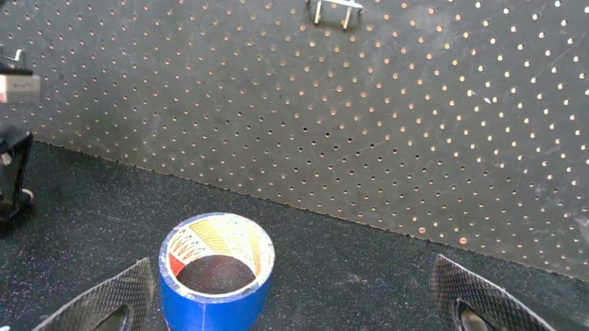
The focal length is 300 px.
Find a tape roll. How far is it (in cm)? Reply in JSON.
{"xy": [215, 233], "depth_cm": 27.3}
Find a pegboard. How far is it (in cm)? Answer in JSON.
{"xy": [398, 123], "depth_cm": 31.8}
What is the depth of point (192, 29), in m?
0.314
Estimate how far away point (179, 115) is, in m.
0.356
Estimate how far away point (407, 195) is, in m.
0.350
